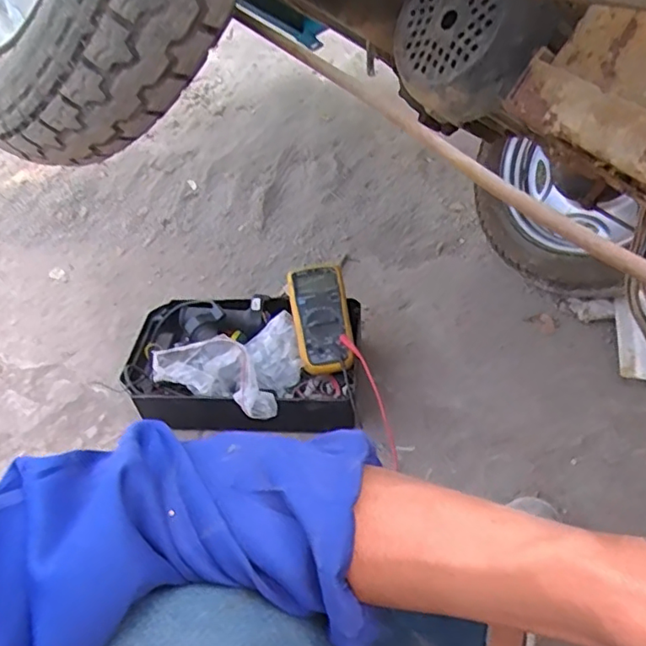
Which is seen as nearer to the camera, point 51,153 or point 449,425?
point 51,153

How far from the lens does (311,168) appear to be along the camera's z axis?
1422mm

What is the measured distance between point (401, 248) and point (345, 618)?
1.009 meters

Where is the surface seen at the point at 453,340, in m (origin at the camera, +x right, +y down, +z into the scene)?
(0.221, 0.029, 0.997)

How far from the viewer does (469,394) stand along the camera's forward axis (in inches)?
35.71

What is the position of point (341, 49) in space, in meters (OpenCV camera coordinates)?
(0.056, -0.840, 1.796)

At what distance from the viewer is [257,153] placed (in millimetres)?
1455

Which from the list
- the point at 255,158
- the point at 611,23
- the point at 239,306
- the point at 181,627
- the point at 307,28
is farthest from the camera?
the point at 307,28

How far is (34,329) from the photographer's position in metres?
1.096

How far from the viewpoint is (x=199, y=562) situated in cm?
25.2

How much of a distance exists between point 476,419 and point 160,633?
70.2cm

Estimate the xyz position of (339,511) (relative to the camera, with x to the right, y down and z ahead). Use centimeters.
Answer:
(0.7, 7.6, 23.6)

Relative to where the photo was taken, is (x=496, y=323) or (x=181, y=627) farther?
(x=496, y=323)

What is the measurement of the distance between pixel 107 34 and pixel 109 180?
1.238 metres

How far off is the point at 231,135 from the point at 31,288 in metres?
0.647

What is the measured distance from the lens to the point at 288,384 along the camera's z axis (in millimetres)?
885

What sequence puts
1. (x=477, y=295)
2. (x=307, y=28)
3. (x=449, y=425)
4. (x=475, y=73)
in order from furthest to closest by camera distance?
(x=307, y=28), (x=477, y=295), (x=449, y=425), (x=475, y=73)

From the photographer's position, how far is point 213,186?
1410mm

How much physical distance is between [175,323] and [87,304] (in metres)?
0.251

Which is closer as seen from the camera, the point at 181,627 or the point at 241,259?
the point at 181,627

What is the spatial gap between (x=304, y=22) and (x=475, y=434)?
51.50 inches

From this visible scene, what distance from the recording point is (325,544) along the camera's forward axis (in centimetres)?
23.2

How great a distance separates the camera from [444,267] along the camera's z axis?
1152 millimetres
